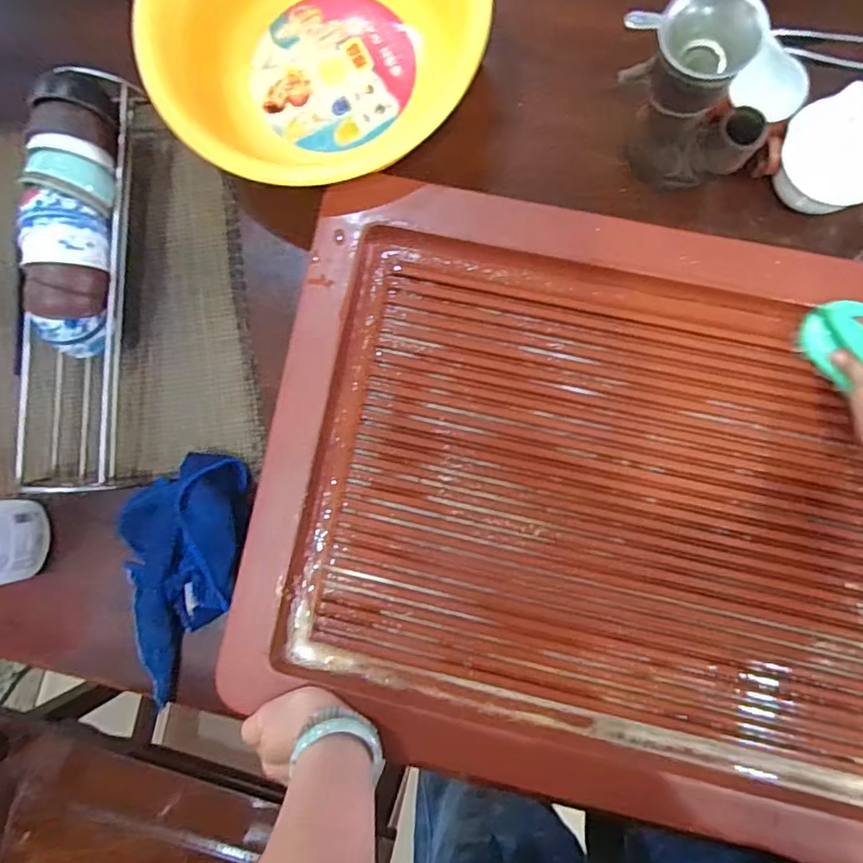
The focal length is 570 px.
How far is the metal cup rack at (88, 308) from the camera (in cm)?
51.0
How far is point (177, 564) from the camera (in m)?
0.493
